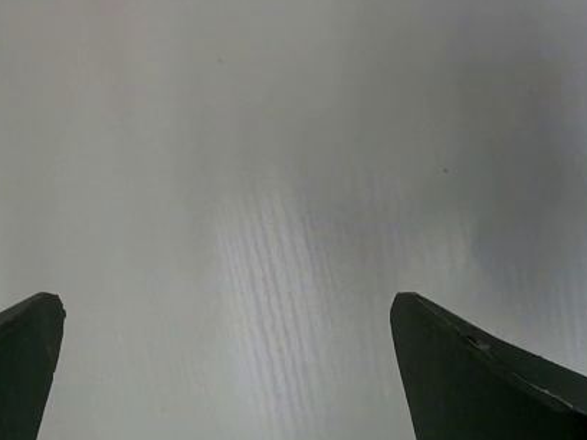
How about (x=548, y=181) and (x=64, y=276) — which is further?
(x=64, y=276)

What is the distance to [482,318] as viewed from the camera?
19.8cm

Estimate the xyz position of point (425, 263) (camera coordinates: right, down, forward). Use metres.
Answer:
(0.046, 0.016, 0.205)

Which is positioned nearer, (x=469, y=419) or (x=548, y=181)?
(x=469, y=419)

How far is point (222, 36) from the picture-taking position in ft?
0.76

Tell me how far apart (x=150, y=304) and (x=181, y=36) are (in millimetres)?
125

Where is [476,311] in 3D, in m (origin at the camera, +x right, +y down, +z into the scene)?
(0.062, 0.031, 0.199)

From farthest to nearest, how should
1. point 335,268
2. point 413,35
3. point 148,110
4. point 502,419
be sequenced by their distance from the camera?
point 148,110 > point 335,268 > point 413,35 > point 502,419

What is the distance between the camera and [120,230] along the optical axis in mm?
271

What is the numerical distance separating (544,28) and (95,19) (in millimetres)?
194

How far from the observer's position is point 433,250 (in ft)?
0.67

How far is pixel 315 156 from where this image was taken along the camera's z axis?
8.62 inches

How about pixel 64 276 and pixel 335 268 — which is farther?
pixel 64 276

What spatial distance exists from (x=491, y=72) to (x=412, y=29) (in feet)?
0.10

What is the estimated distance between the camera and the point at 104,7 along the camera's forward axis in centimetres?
26.0

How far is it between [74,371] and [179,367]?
0.253ft

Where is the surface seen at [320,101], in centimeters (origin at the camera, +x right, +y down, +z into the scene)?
(1.0, -4.5, 21.6)

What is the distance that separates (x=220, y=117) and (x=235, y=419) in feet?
0.44

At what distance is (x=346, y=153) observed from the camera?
8.40 inches

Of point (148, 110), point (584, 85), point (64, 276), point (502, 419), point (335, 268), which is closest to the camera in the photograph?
point (502, 419)

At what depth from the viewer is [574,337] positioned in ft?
0.61

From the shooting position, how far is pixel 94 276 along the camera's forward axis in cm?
28.3

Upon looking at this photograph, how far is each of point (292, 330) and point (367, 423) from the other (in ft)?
0.15
